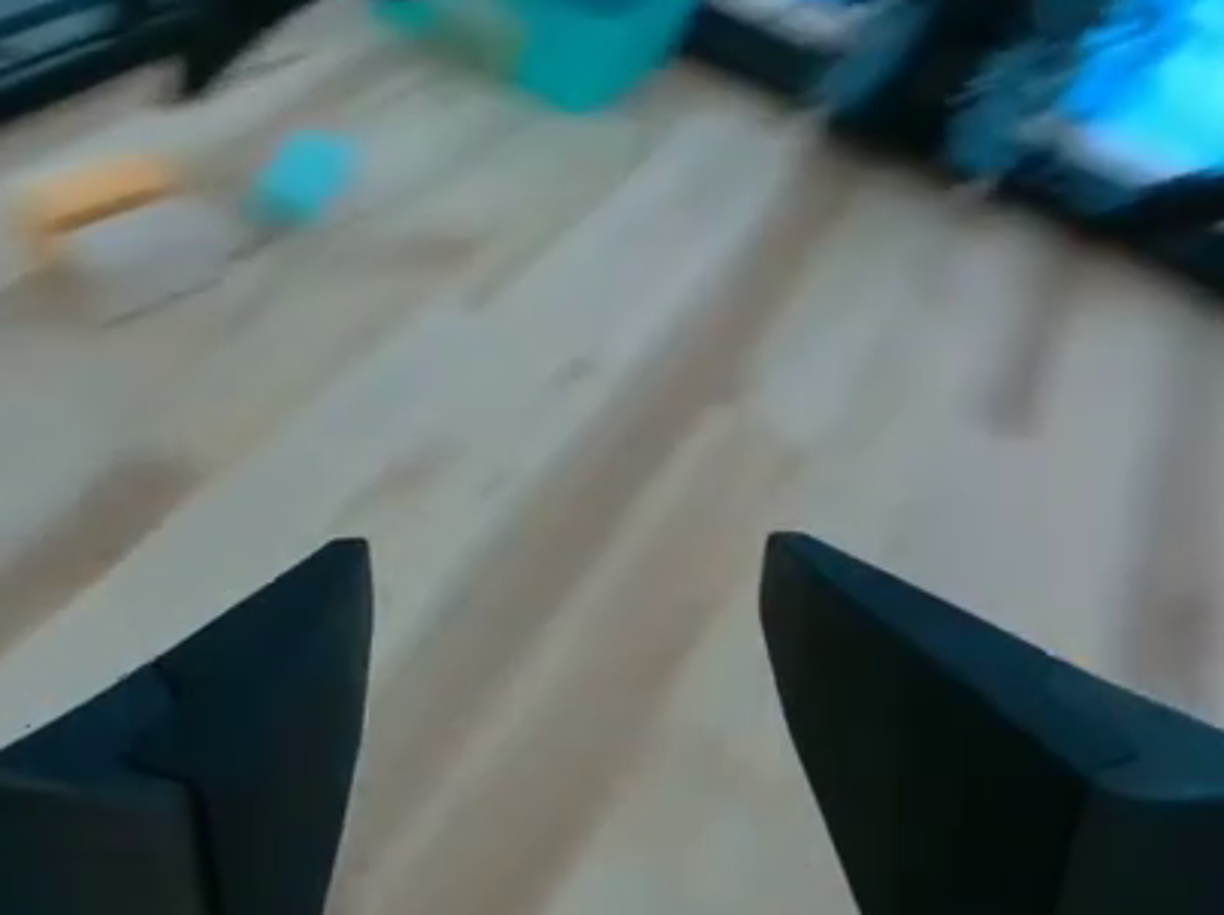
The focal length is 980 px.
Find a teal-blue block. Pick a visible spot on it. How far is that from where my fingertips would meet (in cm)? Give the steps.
Where the fingertips would meet: at (566, 583), depth ≈ 11.0 cm
Teal-blue block: at (306, 173), depth ≈ 47.2 cm
Ahead = object depth - fingertip depth = 47.2 - 11.0 = 36.2 cm
Right of the fingertips ≈ -9.1 cm
Down from the fingertips ≈ -13.4 cm
Straight-line distance = √(ahead² + right² + down²) = √(36.2² + (-9.1)² + (-13.4)²) = 39.7 cm
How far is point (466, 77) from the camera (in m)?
0.597
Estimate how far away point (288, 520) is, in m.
0.353
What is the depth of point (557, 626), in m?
0.344
